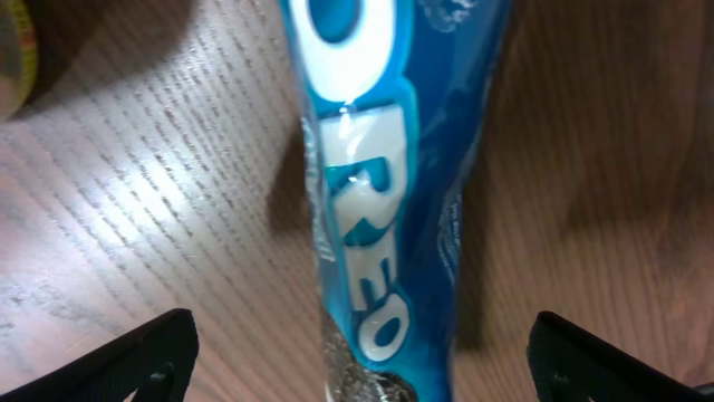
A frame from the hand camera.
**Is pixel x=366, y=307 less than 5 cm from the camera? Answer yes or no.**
no

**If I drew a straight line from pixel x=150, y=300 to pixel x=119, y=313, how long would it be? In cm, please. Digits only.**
1.4

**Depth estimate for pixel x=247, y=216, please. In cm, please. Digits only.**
11.4

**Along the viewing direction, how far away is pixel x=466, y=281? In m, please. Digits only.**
0.128

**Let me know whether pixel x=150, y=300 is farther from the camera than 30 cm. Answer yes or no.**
no

